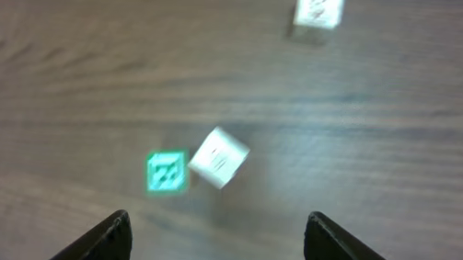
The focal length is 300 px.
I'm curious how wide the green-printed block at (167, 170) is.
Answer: 31 millimeters
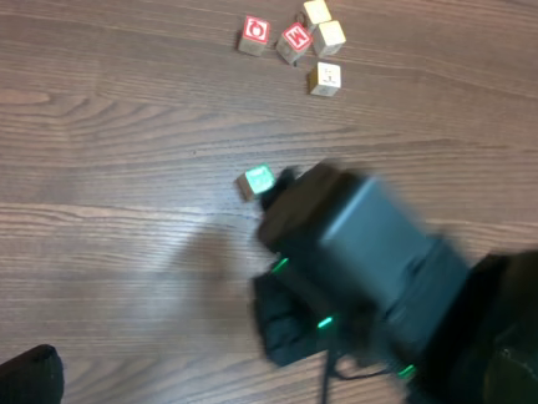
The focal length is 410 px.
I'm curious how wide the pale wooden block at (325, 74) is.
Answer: 39 millimeters
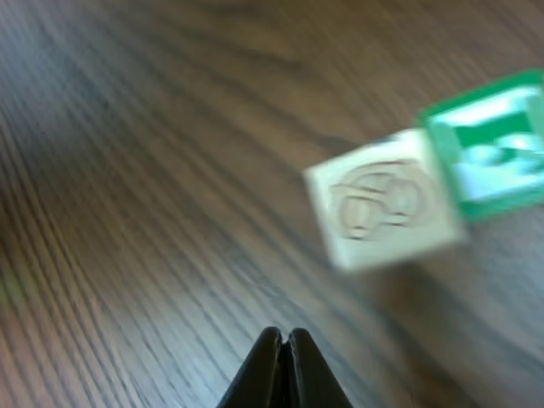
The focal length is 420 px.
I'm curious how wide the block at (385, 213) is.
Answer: 31 millimeters
